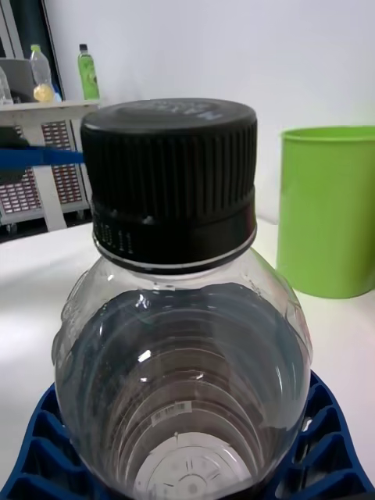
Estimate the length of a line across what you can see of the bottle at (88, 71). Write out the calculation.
Physical size ≈ 5.9 cm
Opposite edges: (80, 73), (94, 70)
Size in pixels = √((94 − 80)² + (73 − 70)²) = 14 px
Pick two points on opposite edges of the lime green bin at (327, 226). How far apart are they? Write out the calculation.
Physical size ≈ 26.2 cm
Opposite edges: (325, 128), (325, 297)
Size in pixels = 297 − 128 = 169 px
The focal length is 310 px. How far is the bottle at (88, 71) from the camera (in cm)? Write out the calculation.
Distance from the camera = focal length × physical size / size in pixels = 310 × 5.9 / 14 = 130.6 cm
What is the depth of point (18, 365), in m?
0.366
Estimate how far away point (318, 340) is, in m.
0.372
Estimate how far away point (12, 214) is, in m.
2.955
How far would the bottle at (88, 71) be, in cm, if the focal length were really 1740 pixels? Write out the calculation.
Distance from the camera = focal length × physical size / size in pixels = 1740 × 5.9 / 14 = 733.3 cm
